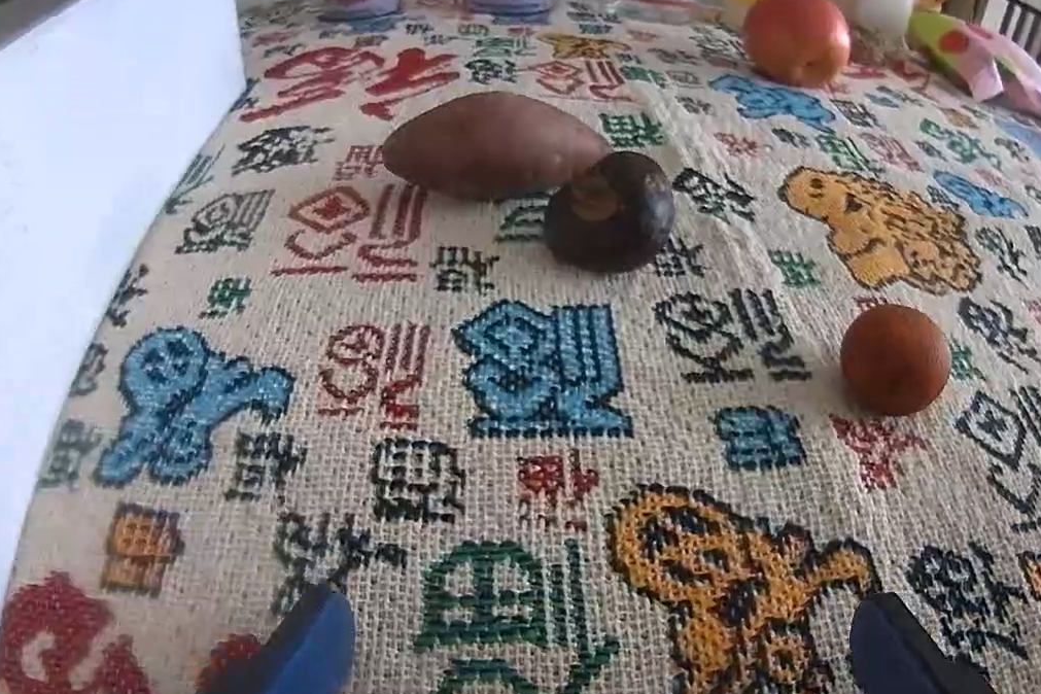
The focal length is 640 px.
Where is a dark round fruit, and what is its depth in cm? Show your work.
Location: (609, 217)
Opposite edges: (558, 257), (666, 180)
Size in the image = √((666 − 558)² + (257 − 180)²) = 133 px
Actual size ≈ 4.1 cm
Distance from the camera = focal length × actual size ÷ size in the image = 640 × 4.1 ÷ 133 = 19.7 cm
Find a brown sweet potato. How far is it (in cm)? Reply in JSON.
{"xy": [478, 147], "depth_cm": 19.6}
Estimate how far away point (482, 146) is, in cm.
19.6
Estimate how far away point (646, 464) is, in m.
0.149
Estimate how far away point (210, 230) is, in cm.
19.7
